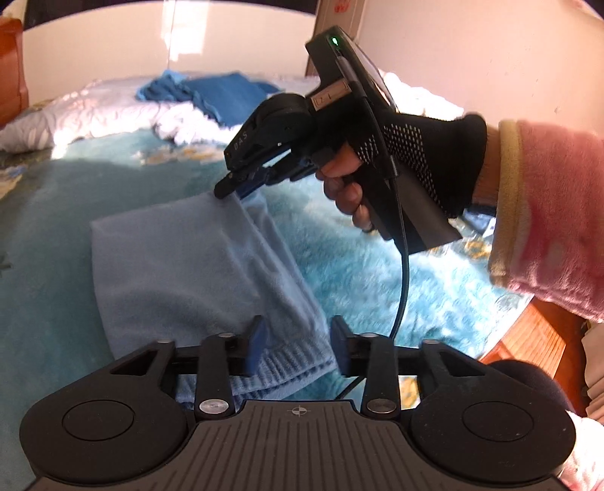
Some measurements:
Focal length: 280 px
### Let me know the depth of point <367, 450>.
Roughly 4.7 centimeters from the viewpoint.

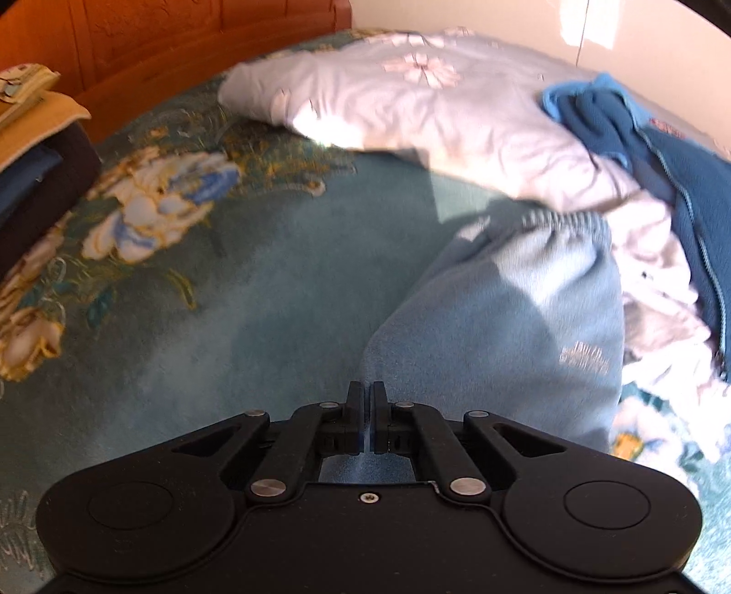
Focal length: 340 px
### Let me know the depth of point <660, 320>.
Roughly 17.9 centimeters from the viewpoint.

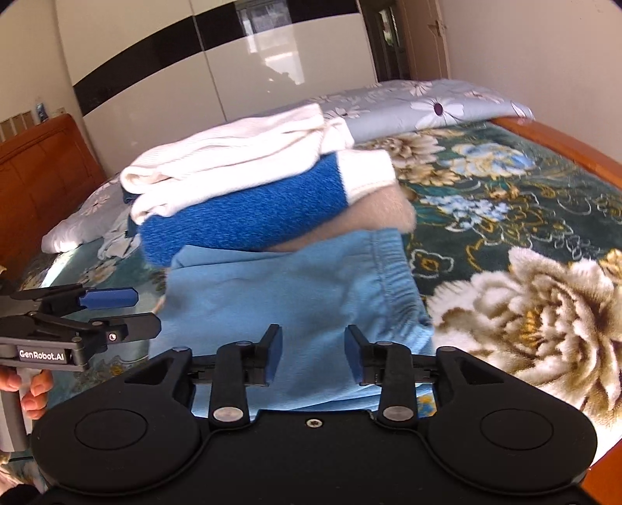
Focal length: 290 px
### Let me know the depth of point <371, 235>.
Roughly 23.8 centimeters from the viewpoint.

